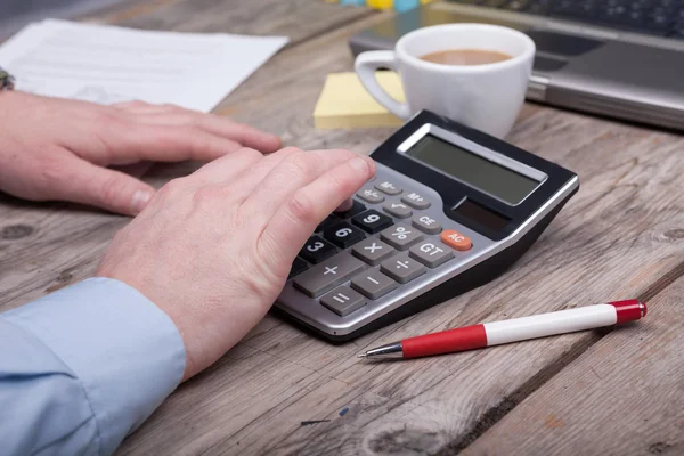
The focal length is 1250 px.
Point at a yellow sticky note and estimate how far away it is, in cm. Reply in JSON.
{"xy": [356, 103], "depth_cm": 84.9}
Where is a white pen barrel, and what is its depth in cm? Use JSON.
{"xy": [550, 324], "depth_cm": 59.7}
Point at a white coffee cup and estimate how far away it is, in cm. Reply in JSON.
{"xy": [455, 81], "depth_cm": 72.8}
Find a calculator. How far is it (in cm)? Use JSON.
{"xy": [422, 227], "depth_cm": 64.6}
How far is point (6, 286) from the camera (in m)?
0.676
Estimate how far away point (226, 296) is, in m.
0.597
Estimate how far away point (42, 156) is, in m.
0.755
